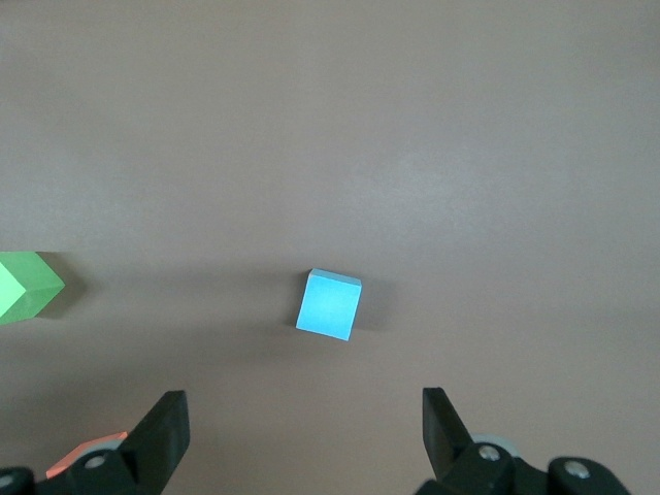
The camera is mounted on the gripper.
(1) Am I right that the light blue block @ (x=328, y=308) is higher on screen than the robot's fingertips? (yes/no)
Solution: Yes.
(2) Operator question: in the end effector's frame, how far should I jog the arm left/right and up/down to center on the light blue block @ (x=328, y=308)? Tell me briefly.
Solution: You'd move 0.9 centimeters right and 3.4 centimeters down.
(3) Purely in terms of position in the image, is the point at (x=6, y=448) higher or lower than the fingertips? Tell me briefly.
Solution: In the image, the point at (x=6, y=448) appears lower than the fingertips.
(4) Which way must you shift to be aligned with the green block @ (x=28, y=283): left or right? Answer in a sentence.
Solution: From the hand's current position, the green block @ (x=28, y=283) is to the left.
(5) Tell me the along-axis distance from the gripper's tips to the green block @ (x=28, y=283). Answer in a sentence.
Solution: Moving straight along its axis, the tool tip reaches the level of the green block @ (x=28, y=283) after 29.2 centimeters.
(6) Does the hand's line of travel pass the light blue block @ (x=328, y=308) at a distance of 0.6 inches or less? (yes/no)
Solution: no
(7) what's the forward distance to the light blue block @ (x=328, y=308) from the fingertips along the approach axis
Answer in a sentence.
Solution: The fingertips would come level with the light blue block @ (x=328, y=308) after a forward move of 26.1 centimeters.
